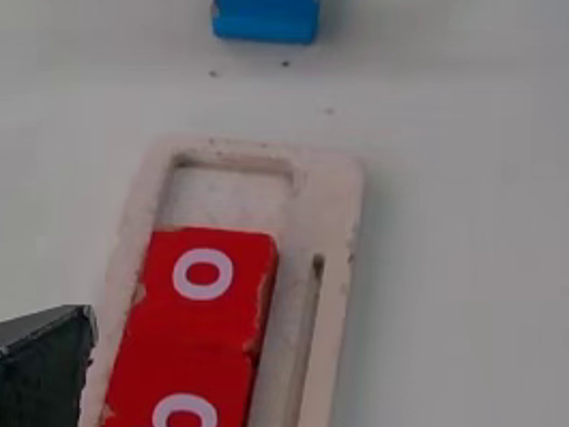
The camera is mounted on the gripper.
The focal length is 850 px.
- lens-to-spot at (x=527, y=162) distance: 8.9 inches
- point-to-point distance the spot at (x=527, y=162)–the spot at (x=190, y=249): 3.6 inches
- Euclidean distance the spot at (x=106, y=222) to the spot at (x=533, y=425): 4.6 inches
